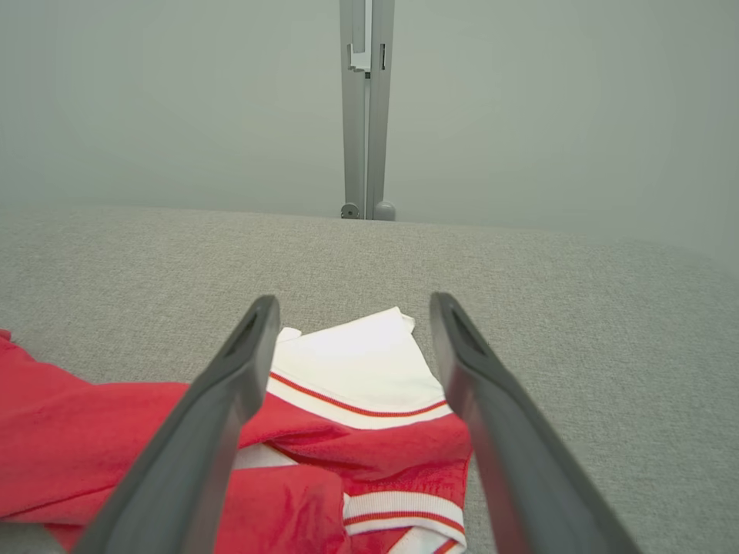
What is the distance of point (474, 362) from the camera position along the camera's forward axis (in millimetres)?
83

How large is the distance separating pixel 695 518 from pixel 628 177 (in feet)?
1.96

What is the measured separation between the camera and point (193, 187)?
74.2 centimetres

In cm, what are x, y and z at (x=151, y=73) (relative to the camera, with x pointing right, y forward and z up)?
(-37.4, 61.0, 35.1)

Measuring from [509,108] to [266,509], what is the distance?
0.64 meters

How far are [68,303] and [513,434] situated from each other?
36.0 cm

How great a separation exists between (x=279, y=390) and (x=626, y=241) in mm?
425

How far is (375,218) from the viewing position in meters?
0.76

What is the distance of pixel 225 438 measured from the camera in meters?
0.07

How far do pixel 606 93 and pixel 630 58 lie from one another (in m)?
0.05

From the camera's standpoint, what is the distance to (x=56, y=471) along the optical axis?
155mm

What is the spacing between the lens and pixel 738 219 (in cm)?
68.0

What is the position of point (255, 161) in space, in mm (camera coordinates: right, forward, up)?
(-215, 694, 218)

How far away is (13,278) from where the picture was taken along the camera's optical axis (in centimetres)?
31.8

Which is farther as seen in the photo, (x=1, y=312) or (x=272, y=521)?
(x=1, y=312)

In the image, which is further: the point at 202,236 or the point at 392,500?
the point at 202,236

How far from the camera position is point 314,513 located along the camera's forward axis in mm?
153

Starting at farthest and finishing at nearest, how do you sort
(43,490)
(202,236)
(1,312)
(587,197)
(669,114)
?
1. (587,197)
2. (669,114)
3. (202,236)
4. (1,312)
5. (43,490)

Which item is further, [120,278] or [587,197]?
[587,197]

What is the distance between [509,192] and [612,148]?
0.17m

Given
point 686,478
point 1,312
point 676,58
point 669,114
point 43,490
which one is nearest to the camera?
point 43,490

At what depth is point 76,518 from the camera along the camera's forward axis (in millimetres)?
152

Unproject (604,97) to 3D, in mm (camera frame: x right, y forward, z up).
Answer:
(354, 585, 271)
